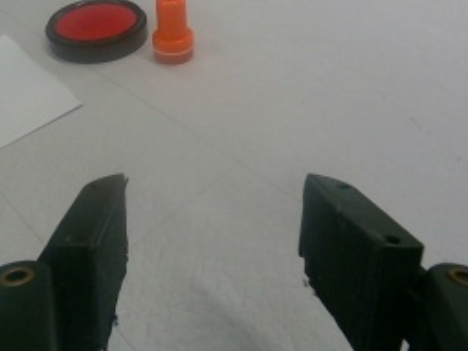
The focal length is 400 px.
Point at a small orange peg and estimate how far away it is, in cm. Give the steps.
Pixel: (173, 35)
Endpoints: (158, 28), (189, 28)
Apparent size = 189 − 158 = 31 px
True size ≈ 1.9 cm
Depth = focal length × true size / apparent size = 400 × 1.9 / 31 = 24.5 cm
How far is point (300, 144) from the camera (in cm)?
19.9
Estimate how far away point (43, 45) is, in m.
0.280
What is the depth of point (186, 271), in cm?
15.5
